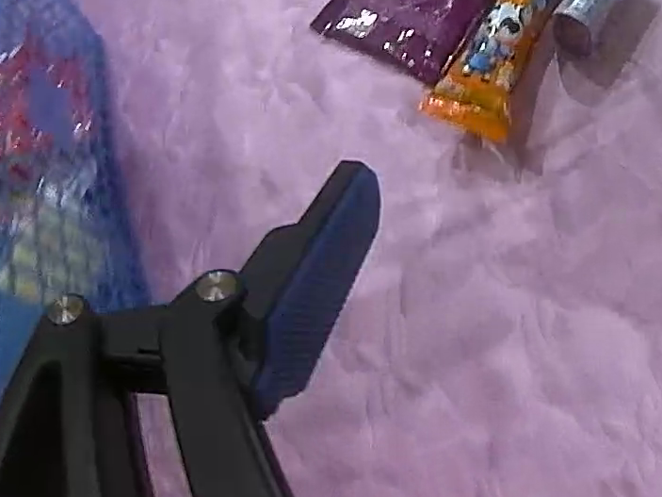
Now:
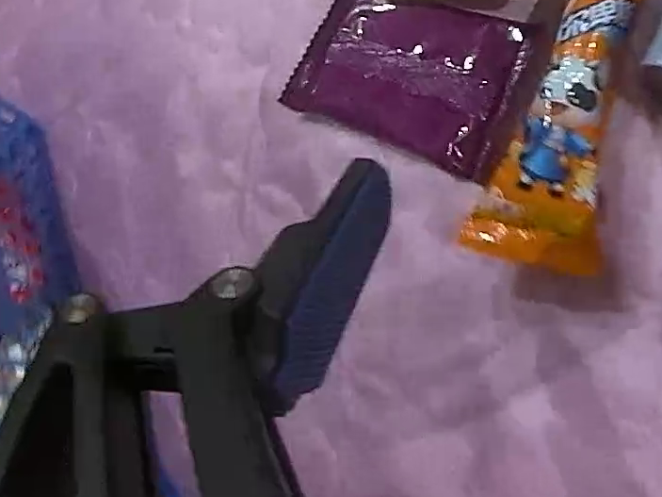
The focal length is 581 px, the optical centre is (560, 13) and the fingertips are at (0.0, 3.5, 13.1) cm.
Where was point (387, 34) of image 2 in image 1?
out of view
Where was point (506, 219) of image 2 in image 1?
[451, 96]
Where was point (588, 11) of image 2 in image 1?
out of view
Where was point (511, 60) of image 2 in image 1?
[473, 15]
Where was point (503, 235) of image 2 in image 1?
[447, 105]
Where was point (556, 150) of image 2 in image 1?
[489, 54]
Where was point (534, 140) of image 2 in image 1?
[476, 48]
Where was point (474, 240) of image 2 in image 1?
[427, 106]
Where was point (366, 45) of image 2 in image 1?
out of view
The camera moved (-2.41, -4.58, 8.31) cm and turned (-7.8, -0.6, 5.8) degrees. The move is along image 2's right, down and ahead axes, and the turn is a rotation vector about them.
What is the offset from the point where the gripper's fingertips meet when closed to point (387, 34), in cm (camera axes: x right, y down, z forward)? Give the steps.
In image 1: out of view, so can't triangulate
Depth by eye ≈ 18.3 cm
Right of the camera ≈ -5.6 cm
Down from the camera ≈ 0.7 cm
From the fingertips = (right, down, depth) − fingertips = (-5.6, 0.7, 18.3) − (0.0, 3.5, 13.1) = (-5.6, -2.8, 5.2) cm
Would the fingertips close on that exact spot? no
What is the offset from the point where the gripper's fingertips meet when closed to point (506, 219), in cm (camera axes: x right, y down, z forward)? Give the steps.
In image 1: (451, 96)
Lens distortion: small
Corrected for the turn = (451, 96) rotated by (7.8, 0.6, -5.8) degrees = (463, 27)
Shift in y = 27 − 219 = -192 px
Pixels from centre = 27 − 13 = 14 px
Depth = (focal length × move down − pixels from centre × move ahead) / shift = (581 × (-4.58) − 14 × 8.31) / (-192) = (-2660.98 − 116.34) / (-192) = -2777.32 / (-192) = 14.5 cm
Right of the camera ≈ -1.4 cm
Down from the camera ≈ 5.4 cm
From the fingertips = (right, down, depth) − fingertips = (-1.4, 5.4, 14.5) − (0.0, 3.5, 13.1) = (-1.4, 1.9, 1.4) cm
Would the fingertips close on that exact spot? no
